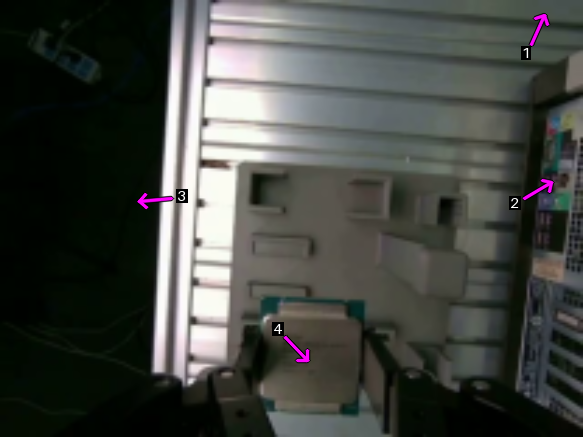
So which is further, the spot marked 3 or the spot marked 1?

the spot marked 3

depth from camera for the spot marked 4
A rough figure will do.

15 centimeters

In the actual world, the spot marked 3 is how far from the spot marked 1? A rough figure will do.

114 centimeters

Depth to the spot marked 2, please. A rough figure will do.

32 centimeters

